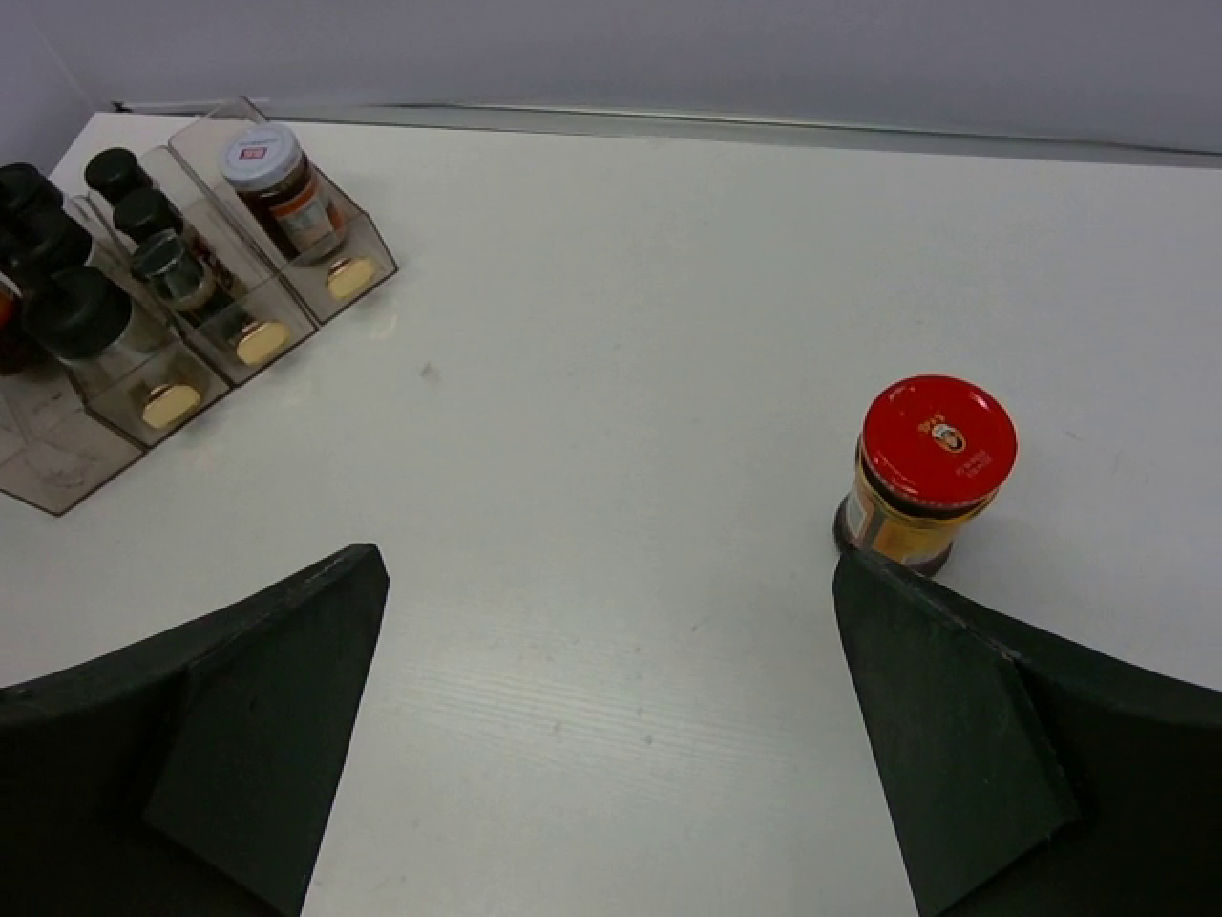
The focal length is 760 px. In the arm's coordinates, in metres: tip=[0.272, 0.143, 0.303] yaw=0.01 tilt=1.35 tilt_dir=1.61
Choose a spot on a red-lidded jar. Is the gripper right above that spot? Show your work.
Red-lidded jar: at (940, 440)
Going straight down, the gripper lands at: (691, 749)
Offset right in the picture ~ 0.124 m
Offset up in the picture ~ 0.111 m
Picture right, in the arm's axes = (cos(yaw), sin(yaw)) = (cos(0.01), sin(0.01)) = (1.000, 0.010)
Picture up, in the arm's axes = (-sin(yaw), cos(yaw)) = (-0.010, 1.000)
Move = offset right * picture right + offset up * picture up = 0.124 * (1.000, 0.010) + 0.111 * (-0.010, 1.000) = (0.123, 0.112) m
New position = tip + move = (0.272, 0.143) + (0.123, 0.112) = (0.395, 0.255) m
Distance to move = sqrt(0.123**2 + 0.112**2) = 0.166 m
Lined up (within 0.02 m)? 0.166 >= 0.02, so no
